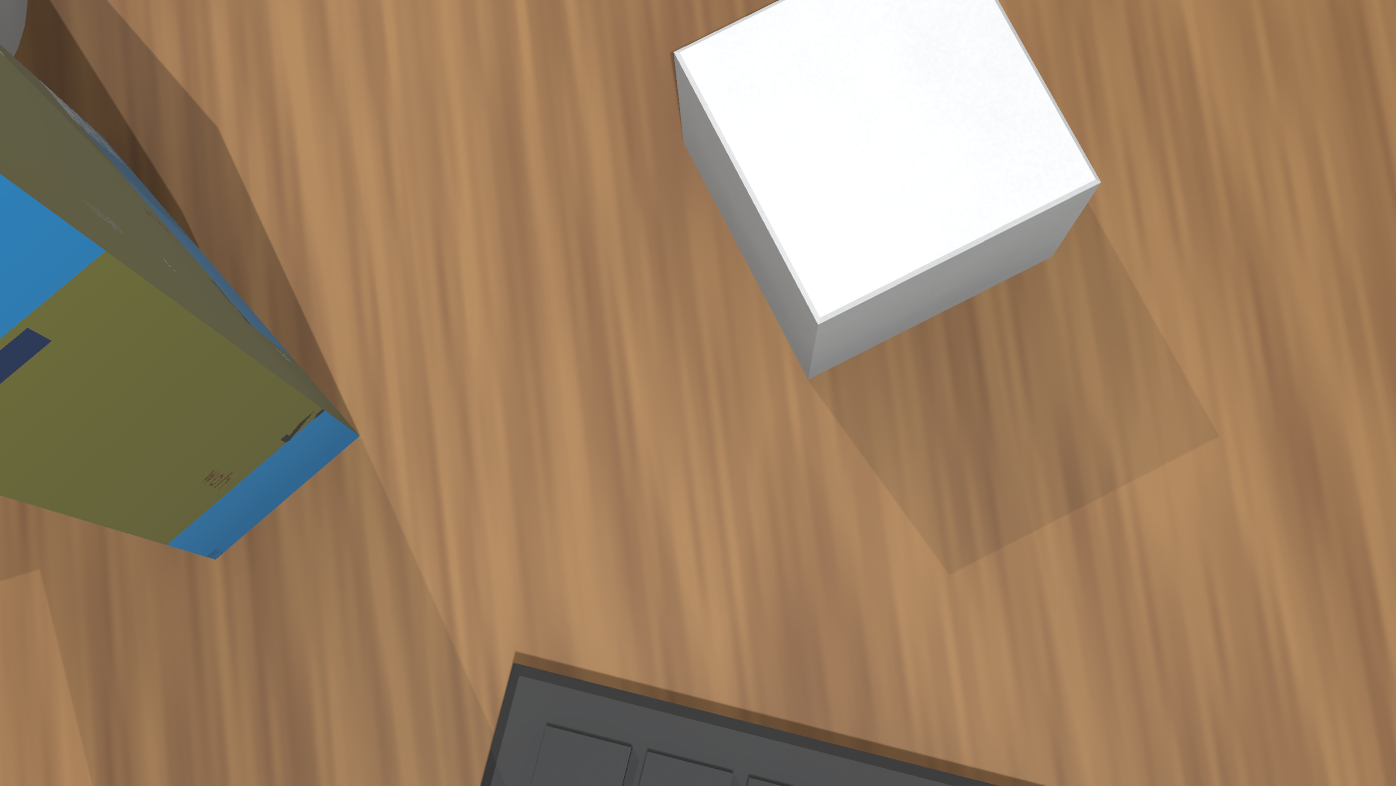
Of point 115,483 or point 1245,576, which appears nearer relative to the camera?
point 115,483

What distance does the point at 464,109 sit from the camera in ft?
1.25

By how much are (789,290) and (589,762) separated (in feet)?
0.30

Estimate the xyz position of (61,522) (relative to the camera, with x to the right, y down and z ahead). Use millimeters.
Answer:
(-125, 25, 370)

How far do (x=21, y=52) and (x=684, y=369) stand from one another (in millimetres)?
151

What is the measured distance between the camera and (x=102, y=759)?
362 mm

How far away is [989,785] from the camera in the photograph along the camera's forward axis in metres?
0.34

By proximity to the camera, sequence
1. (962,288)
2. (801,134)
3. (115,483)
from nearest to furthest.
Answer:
(115,483) < (801,134) < (962,288)

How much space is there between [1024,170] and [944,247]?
19 mm

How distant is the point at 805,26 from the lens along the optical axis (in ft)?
1.07

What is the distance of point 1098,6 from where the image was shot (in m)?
0.38

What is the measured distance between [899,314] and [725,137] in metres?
0.05

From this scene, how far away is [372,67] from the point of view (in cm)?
38.5

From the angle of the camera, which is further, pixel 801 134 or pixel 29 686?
pixel 29 686

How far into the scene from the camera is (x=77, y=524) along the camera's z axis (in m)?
0.37

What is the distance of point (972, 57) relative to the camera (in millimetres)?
325

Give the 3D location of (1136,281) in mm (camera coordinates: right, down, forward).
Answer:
(86, -22, 373)

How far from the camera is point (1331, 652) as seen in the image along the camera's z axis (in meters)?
0.36

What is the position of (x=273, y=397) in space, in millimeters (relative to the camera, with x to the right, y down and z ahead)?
(-70, 1, 313)

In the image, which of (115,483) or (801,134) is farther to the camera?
(801,134)

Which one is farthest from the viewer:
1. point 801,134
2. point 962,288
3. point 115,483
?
point 962,288

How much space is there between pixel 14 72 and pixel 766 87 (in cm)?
12.5

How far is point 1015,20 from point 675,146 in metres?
0.07
